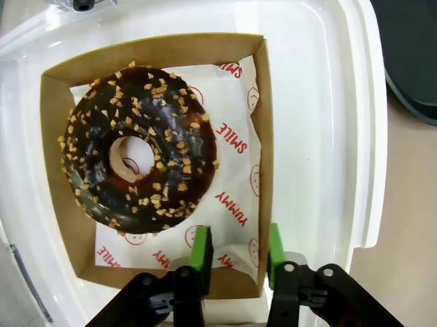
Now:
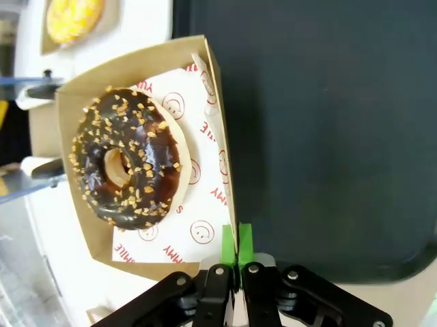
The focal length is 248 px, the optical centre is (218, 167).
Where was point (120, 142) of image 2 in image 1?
moved
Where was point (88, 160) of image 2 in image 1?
moved
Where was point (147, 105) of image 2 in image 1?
moved
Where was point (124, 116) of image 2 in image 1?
moved
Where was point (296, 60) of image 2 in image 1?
out of view
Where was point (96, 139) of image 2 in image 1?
moved
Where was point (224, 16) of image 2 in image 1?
out of view
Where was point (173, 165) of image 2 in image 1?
moved
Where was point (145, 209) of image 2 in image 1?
moved
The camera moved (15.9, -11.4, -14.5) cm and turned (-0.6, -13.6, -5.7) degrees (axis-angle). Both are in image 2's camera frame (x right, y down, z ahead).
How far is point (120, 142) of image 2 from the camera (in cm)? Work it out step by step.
In image 1: it moved, so can't triangulate
Depth ≈ 12.8 cm
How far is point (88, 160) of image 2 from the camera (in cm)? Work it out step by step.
In image 1: it moved, so can't triangulate
Depth ≈ 13.9 cm
